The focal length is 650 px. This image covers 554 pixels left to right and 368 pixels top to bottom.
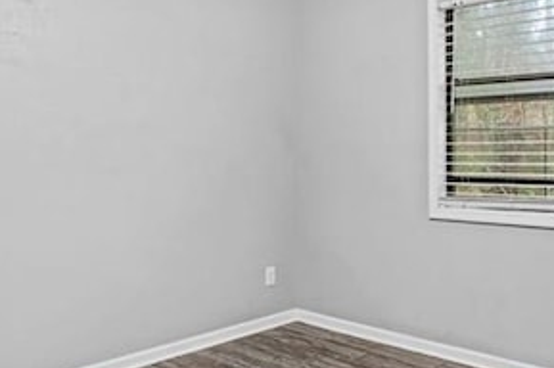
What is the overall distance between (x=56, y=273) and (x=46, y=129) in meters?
0.74

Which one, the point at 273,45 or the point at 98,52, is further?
the point at 273,45

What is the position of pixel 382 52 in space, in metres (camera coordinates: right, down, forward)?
(0.68, -0.84, 4.06)

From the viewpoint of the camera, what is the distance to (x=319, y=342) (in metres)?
4.11

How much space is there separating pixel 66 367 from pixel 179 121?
1.48 meters

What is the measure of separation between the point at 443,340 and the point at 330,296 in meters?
0.90

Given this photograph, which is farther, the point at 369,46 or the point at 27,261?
the point at 369,46

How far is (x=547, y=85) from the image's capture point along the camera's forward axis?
3326 millimetres

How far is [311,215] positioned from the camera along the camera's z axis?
4525 millimetres

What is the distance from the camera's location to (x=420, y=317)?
12.8 ft

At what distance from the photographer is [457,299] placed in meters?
3.70

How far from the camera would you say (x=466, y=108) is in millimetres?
3709

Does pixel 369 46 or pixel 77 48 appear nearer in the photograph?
pixel 77 48

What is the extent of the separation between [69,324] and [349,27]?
248 centimetres

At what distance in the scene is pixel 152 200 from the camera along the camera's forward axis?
3.82 m

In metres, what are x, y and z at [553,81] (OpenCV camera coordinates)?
(1.46, -0.54, 3.30)

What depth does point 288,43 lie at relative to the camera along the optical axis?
4.54 m

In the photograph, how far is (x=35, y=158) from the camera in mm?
3326

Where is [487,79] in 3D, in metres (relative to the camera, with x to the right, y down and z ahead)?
(1.21, -0.60, 3.59)

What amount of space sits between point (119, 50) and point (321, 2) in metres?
1.50

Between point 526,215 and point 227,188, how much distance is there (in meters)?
1.85
